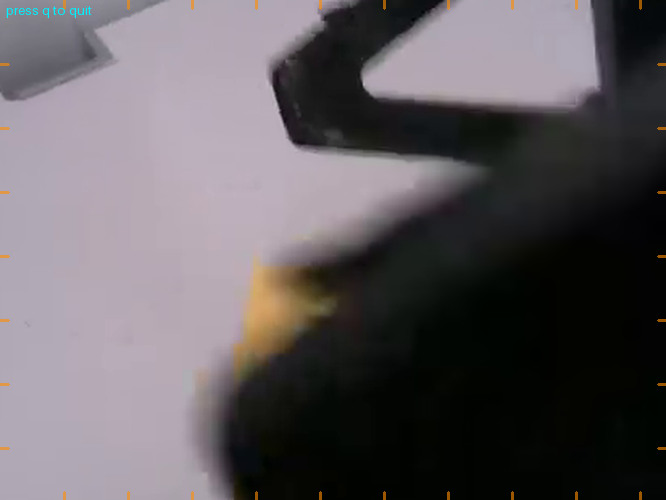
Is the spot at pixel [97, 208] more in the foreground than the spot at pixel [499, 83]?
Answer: Yes
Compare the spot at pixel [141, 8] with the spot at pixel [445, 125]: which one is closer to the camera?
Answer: spot at pixel [445, 125]
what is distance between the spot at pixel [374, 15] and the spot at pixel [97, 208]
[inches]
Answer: 10.2
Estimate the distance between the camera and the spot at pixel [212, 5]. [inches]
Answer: 16.4
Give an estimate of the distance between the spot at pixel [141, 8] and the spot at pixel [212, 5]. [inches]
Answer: 2.2
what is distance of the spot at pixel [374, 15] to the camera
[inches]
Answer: 4.1
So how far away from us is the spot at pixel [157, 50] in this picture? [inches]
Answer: 15.4
